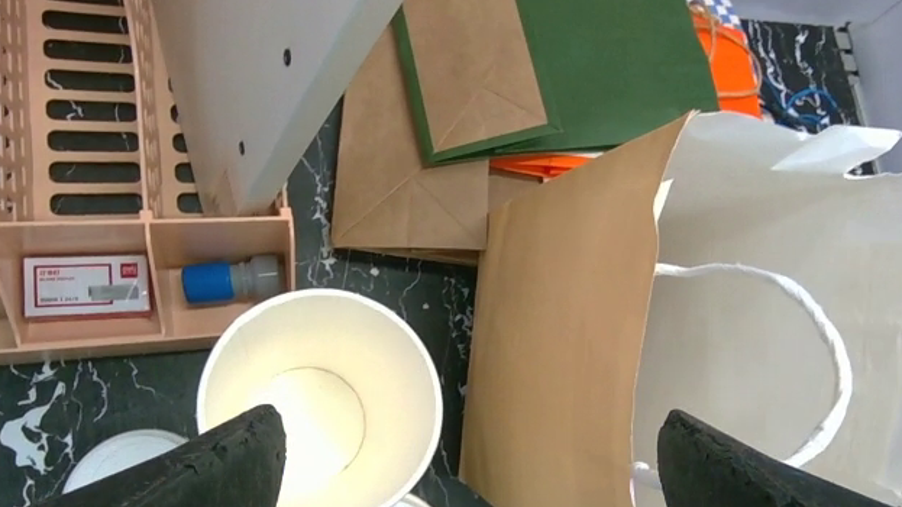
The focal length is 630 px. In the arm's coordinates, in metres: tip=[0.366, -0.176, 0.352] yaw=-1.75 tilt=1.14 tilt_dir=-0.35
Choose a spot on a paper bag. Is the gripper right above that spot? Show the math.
Paper bag: pixel (611, 345)
Where the gripper would land: (347, 458)
Gap right in the image ≈ 0.088 m
Gap up in the image ≈ 0.042 m
Image right, in the arm's axes = (cos(yaw), sin(yaw)) = (cos(-1.75), sin(-1.75)) = (-0.178, -0.984)
Image up, in the arm's axes = (-sin(yaw), cos(yaw)) = (0.984, -0.178)
Move = gap right × image right + gap up × image up = 0.088 × (-0.178, -0.984) + 0.042 × (0.984, -0.178) = (0.026, -0.094) m
Target = tip + move = (0.366, -0.176) + (0.026, -0.094) = (0.392, -0.270) m
Distance to move = √(0.026² + (-0.094)²) = 0.098 m
Lined up (within 0.02 m)? 0.098 ≥ 0.02, so no
